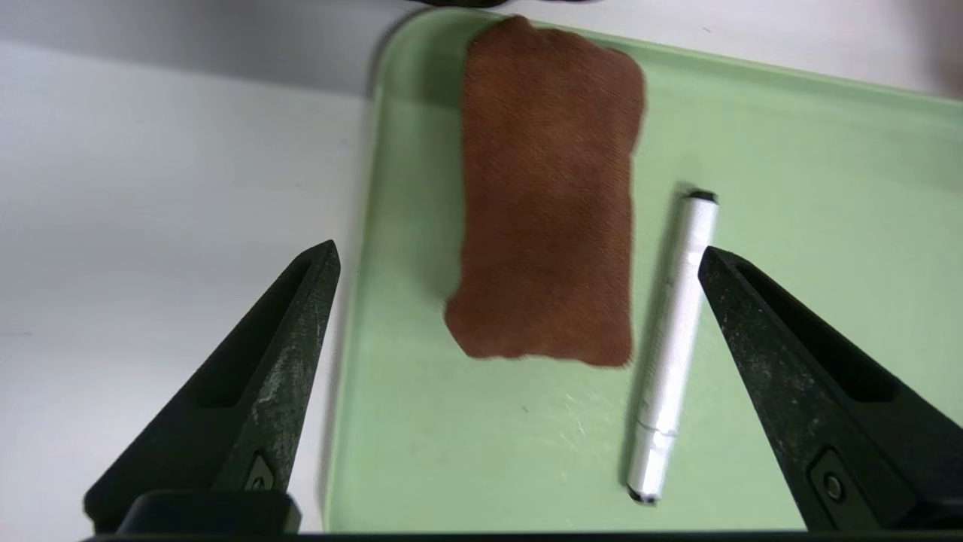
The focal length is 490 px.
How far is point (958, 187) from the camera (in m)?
0.266
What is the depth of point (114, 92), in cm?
21.8
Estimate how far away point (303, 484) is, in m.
0.233
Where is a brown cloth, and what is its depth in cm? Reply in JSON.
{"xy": [553, 89], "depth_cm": 18.0}
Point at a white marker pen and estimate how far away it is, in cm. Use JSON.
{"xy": [666, 375], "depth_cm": 23.4}
